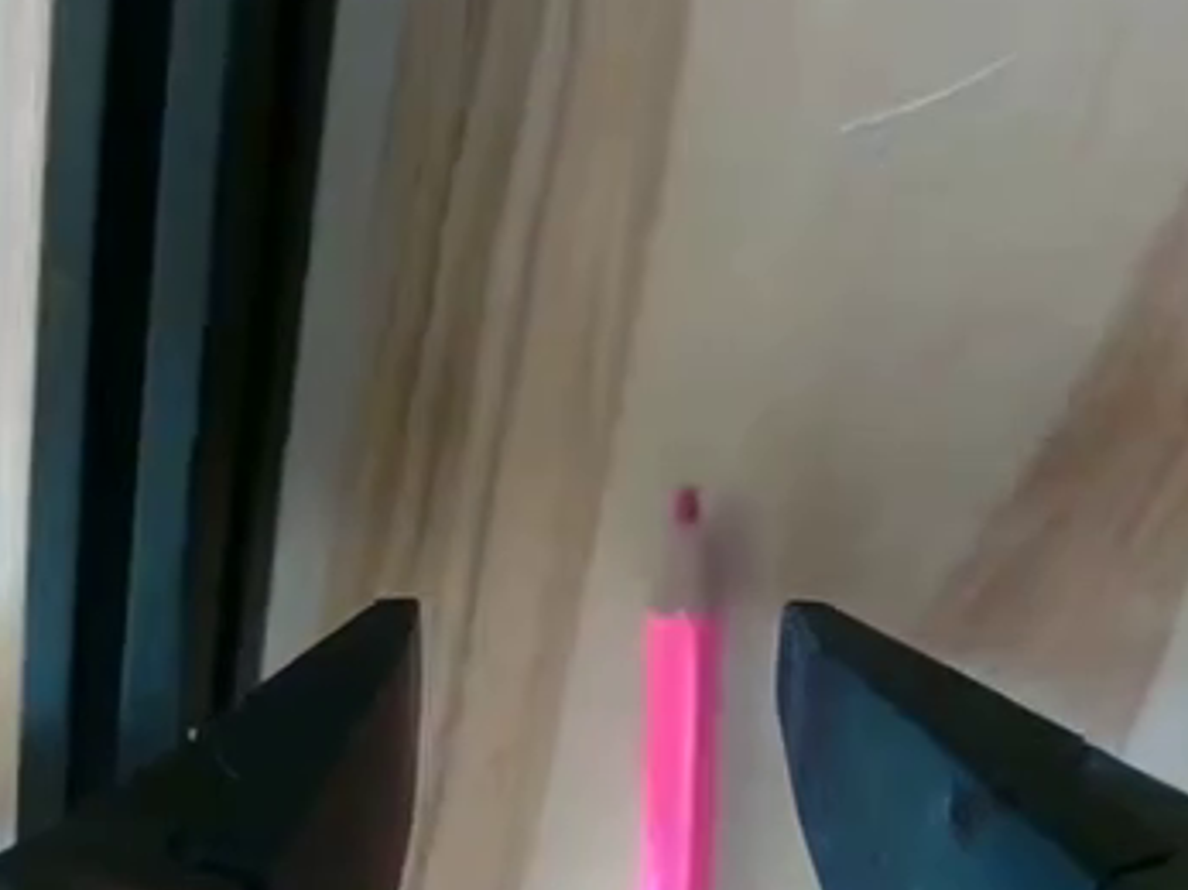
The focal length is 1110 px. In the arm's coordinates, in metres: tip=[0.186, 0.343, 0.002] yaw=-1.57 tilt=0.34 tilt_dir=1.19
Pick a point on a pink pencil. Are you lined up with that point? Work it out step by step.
Pink pencil: at (672, 816)
Going straight down, the gripper lands at: (644, 619)
Gap right in the picture ≈ 0.004 m
Gap up in the picture ≈ -0.023 m
Picture right, in the arm's axes = (cos(yaw), sin(yaw)) = (cos(-1.57), sin(-1.57)) = (0.001, -1.000)
Picture up, in the arm's axes = (-sin(yaw), cos(yaw)) = (1.000, 0.001)
Move = gap right × picture right + gap up × picture up = 0.004 × (0.001, -1.000) + (-0.023) × (1.000, 0.001) = (-0.023, -0.004) m
Goal = tip + move = (0.186, 0.343) + (-0.023, -0.004) = (0.163, 0.339) m
Length of the move = √((-0.023)² + (-0.004)²) = 0.023 m
Lined up (within 0.02 m)? 0.023 ≥ 0.02, so no
